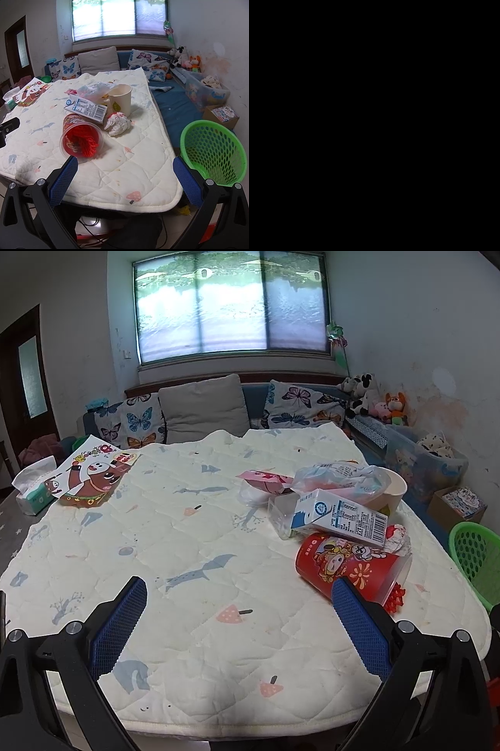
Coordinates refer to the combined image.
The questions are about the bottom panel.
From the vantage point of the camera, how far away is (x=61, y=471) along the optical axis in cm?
44.6

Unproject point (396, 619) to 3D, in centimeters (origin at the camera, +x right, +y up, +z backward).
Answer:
(17.1, -13.2, -20.8)

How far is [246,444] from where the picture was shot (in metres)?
0.644

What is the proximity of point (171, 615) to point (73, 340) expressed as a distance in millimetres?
2374

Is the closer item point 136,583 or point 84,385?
point 136,583

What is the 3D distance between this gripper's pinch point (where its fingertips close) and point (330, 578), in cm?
12.9

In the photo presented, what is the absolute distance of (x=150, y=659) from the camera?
0.601 ft

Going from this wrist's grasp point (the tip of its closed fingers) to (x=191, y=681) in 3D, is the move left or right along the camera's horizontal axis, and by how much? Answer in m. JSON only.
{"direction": "left", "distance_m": 0.044}

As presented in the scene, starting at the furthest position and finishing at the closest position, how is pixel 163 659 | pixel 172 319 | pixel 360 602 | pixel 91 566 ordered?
pixel 172 319 > pixel 91 566 > pixel 163 659 > pixel 360 602

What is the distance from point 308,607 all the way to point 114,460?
59.2cm

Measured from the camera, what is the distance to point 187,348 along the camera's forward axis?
2068 mm

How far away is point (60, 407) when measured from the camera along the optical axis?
1.579 metres

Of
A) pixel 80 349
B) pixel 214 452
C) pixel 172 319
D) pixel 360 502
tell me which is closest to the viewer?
pixel 360 502

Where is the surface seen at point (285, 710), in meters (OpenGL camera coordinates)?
(0.034, -0.180, -0.144)

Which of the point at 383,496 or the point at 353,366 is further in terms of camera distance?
the point at 353,366

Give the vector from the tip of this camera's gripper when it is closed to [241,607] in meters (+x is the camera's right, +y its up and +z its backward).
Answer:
(-0.001, -0.075, -0.114)

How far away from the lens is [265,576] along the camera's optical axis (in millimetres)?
278

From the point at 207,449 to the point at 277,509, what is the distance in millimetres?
358

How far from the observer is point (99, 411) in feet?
4.965

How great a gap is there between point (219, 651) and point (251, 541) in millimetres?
164

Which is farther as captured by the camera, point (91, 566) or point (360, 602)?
point (91, 566)

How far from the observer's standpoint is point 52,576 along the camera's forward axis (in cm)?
26.0

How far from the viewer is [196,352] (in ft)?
6.914

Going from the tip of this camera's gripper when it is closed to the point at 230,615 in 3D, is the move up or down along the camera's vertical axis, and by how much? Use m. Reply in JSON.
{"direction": "down", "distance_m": 0.082}

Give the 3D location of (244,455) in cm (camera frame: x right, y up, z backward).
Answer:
(-1.1, 11.1, -57.5)

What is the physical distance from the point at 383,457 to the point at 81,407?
2.426 metres

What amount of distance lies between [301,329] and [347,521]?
260.3 centimetres
